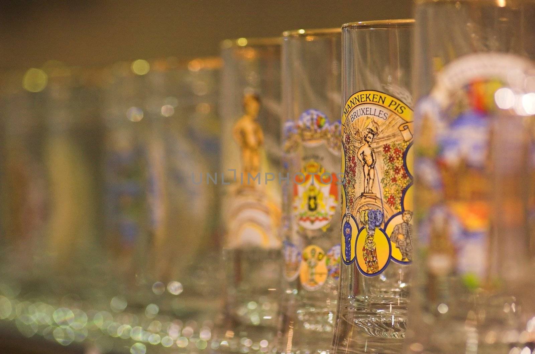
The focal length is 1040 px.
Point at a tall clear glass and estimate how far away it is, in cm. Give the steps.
Location: (250, 190)
Opposite edges: (248, 348), (250, 40)
Size in the image = √((250 − 248)² + (348 − 40)²) = 308 px
Physical size ≈ 11.8 cm
Distance from the camera = focal length × physical size / size in the image = 1040 × 11.8 / 308 = 39.8 cm
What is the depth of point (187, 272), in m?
0.494
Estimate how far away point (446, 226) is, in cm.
27.3
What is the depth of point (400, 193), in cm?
31.4
